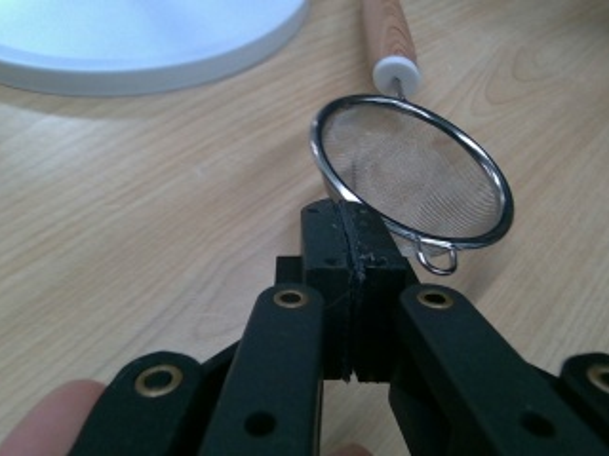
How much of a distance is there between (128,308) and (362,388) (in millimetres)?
73

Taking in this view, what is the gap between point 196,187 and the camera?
0.501 ft

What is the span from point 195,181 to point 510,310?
4.73 inches

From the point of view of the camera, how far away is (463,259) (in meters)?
0.149

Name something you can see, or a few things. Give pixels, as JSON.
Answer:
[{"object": "strainer", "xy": [410, 171]}]

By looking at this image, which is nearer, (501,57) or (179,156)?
(179,156)

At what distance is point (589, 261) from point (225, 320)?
134 mm

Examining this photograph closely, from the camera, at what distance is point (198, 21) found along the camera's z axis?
197 millimetres

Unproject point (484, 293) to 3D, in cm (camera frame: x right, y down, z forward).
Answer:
(6.1, 2.2, 14.2)

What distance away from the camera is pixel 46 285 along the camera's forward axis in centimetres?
12.4

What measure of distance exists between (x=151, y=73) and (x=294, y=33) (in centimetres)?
8.2

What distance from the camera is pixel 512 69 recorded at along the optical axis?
0.222 metres

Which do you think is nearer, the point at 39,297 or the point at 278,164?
the point at 39,297

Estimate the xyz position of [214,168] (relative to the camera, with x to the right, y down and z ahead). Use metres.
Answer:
(-0.035, -0.023, 0.159)

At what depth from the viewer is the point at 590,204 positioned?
172 millimetres

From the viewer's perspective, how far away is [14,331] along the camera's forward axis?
0.116m

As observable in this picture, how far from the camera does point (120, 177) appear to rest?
0.151m
